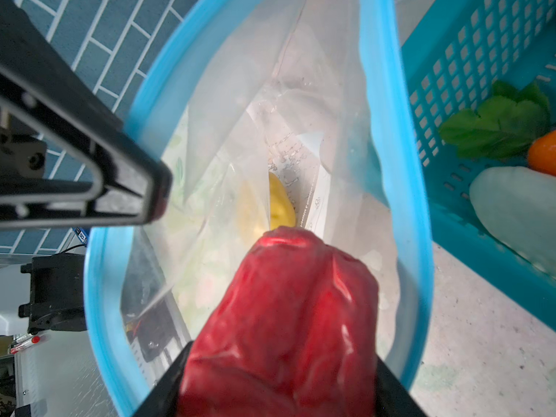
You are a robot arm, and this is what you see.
1. In end-effector terms, how much left/right and up/down until the tool tip points at the teal perforated plastic basket near (484,36)?
Depth aside, aligning with the teal perforated plastic basket near (484,36) needs a move of 5.6 inches right and 4.3 inches up.
2. How far does the camera sit from the teal perforated plastic basket near (484,36)?
In camera coordinates, the teal perforated plastic basket near (484,36) has a depth of 6.4 inches.
3. my fingertips and the red pepper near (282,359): how far apart?
From the end effector fingertips to the red pepper it is 1.2 inches.
